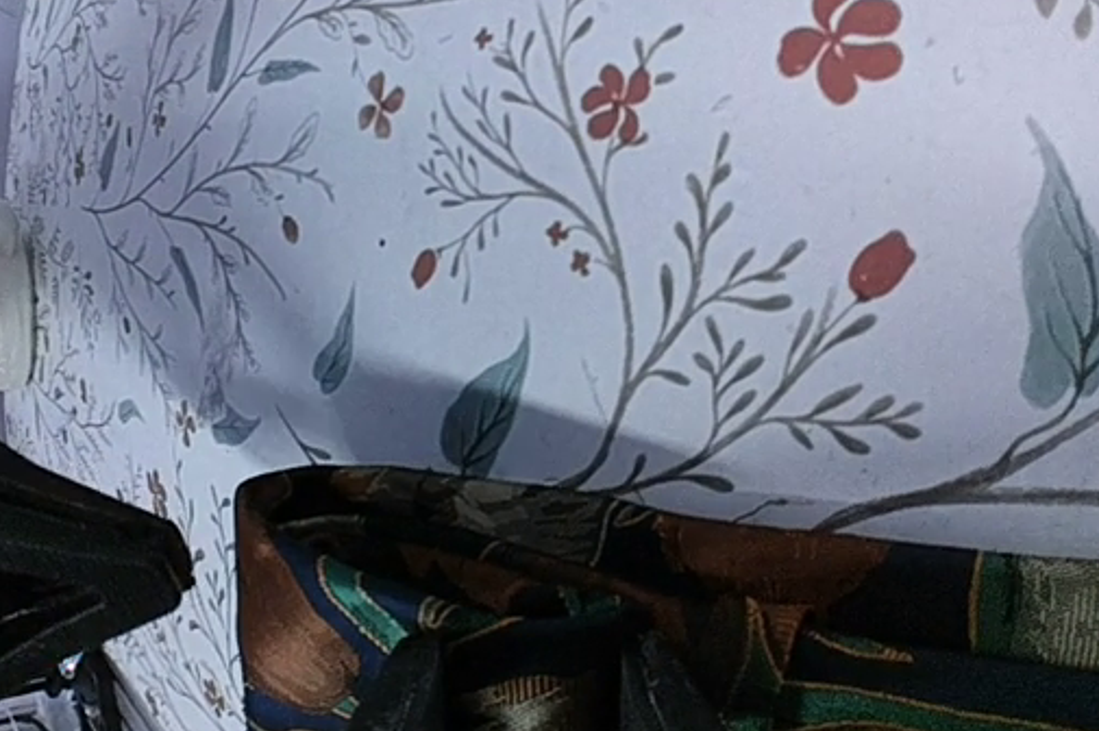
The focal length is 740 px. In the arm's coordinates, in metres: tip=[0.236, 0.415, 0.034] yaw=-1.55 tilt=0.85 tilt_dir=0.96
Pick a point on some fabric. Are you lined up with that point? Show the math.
Fabric: pixel (882, 675)
Going straight down, the gripper lands at: (624, 613)
Error right in the picture: about 0.045 m
Error up in the picture: about 0.005 m, after correcting for the viewing angle (in raw pixels, the point is below the landing spot)
Picture right, in the arm's axes = (cos(yaw), sin(yaw)) = (cos(-1.55), sin(-1.55)) = (0.021, -1.000)
Picture up, in the arm's axes = (-sin(yaw), cos(yaw)) = (1.000, 0.021)
Move = error right * picture right + error up * picture up = 0.045 * (0.021, -1.000) + 0.005 * (1.000, 0.021) = (0.006, -0.045) m
Target = tip + move = (0.236, 0.415) + (0.006, -0.045) = (0.242, 0.370) m
Length of the move = sqrt(0.006^2 + (-0.045)^2) = 0.045 m
Lined up (within 0.02 m)? 0.045 >= 0.02, so no
